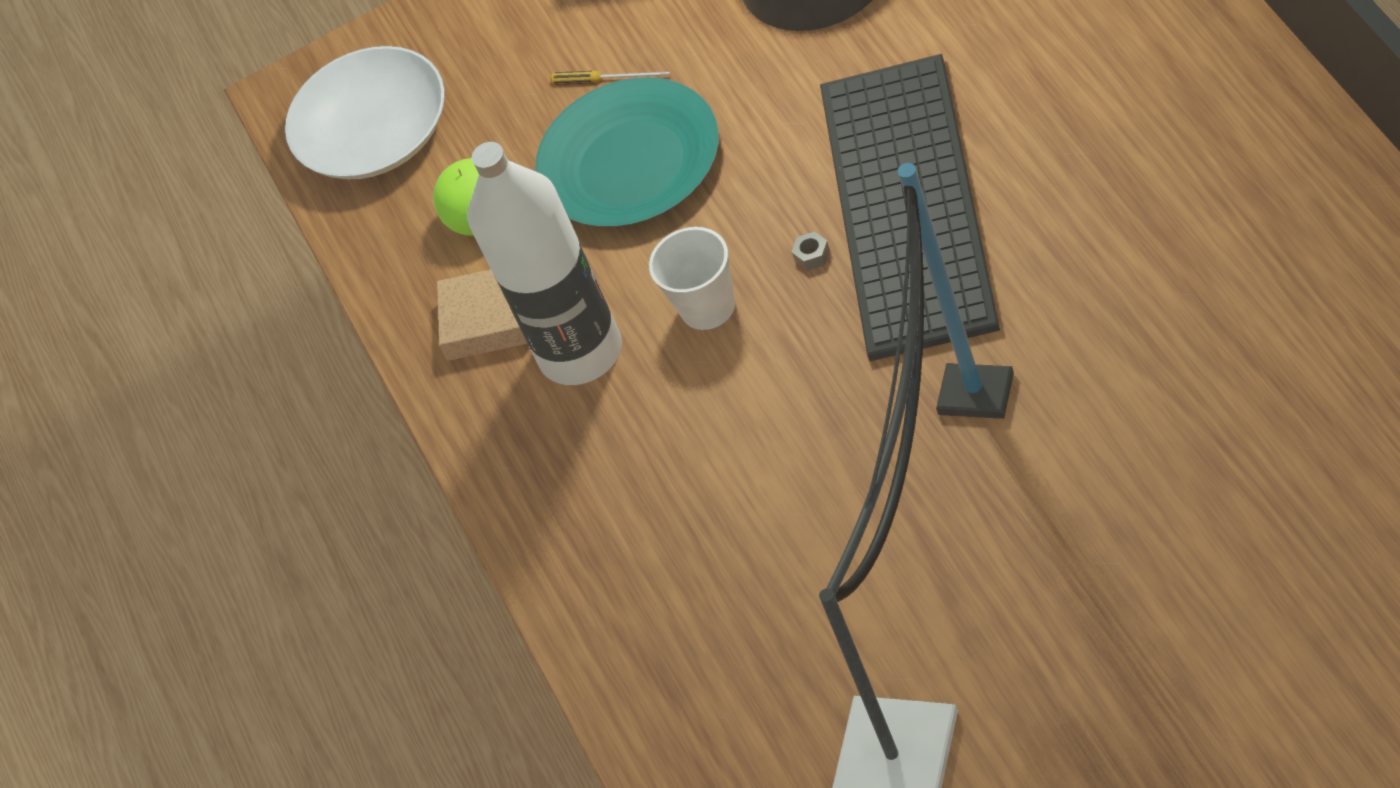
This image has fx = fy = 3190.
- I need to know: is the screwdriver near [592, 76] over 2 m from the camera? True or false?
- true
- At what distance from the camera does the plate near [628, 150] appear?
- 3.32 m
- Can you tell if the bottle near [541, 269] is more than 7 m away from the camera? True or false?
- false
